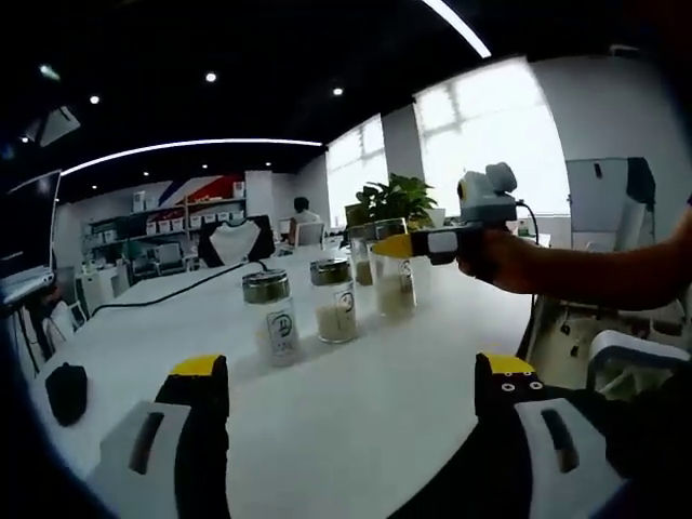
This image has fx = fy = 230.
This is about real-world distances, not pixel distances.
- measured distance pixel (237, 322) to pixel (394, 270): 24.3 cm
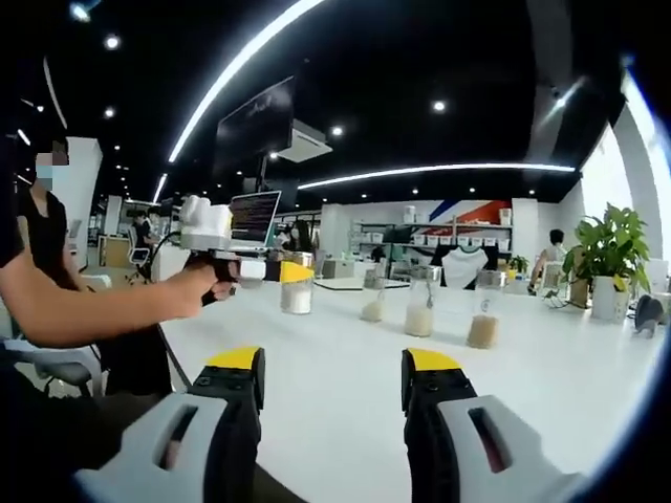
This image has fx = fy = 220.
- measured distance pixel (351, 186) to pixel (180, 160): 444.8 cm
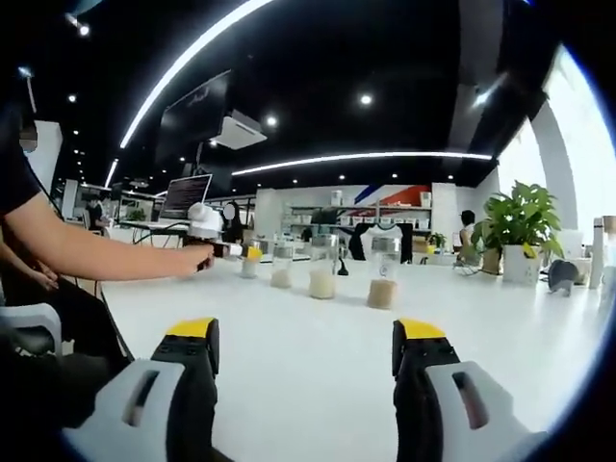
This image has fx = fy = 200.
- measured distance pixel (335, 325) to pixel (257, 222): 582.9 cm
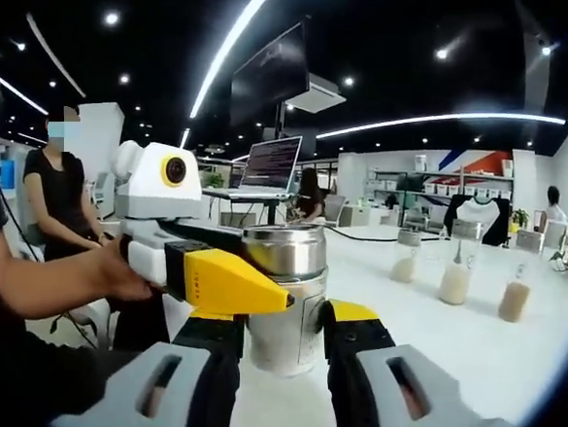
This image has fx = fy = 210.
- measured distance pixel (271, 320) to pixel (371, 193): 589.2 cm
